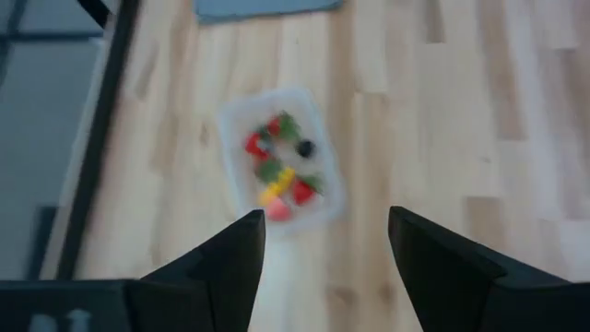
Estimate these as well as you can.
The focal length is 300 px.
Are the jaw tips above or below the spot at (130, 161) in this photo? below
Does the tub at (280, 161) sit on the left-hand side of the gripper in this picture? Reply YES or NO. YES
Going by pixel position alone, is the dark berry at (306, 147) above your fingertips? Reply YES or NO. YES
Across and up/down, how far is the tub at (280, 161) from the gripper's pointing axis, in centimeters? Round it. left 3 centimetres / down 7 centimetres
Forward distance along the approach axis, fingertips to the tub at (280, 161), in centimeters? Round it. about 27 centimetres
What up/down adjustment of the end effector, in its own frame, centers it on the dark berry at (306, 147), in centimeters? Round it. down 5 centimetres
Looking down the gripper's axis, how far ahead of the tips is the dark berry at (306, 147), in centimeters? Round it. about 29 centimetres
